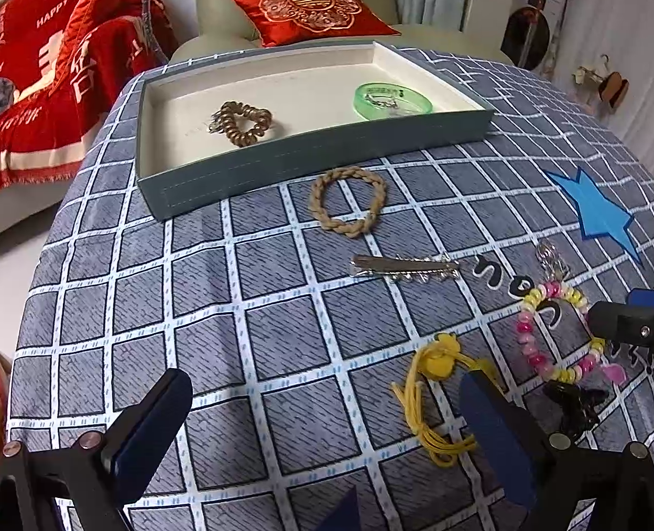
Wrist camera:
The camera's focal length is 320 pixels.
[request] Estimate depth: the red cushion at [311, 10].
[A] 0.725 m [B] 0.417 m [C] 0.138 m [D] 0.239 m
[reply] A
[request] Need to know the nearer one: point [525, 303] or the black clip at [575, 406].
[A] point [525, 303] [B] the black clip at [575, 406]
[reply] B
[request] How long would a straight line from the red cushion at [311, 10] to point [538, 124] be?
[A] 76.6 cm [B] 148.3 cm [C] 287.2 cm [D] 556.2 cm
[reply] A
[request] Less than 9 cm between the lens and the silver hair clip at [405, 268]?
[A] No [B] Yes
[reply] A
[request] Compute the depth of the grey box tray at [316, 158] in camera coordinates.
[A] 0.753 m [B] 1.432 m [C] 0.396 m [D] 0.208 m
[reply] D
